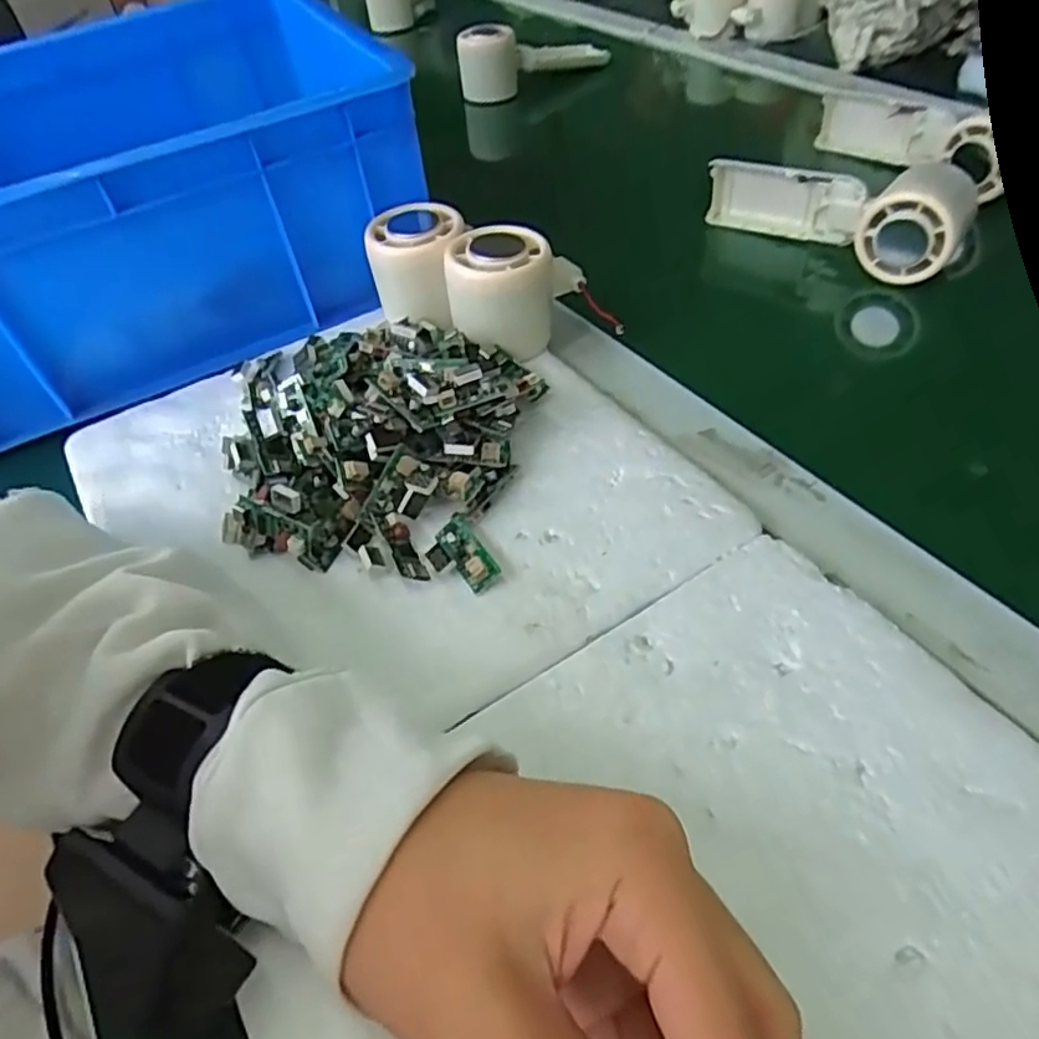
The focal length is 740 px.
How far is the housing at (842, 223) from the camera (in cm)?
47.4
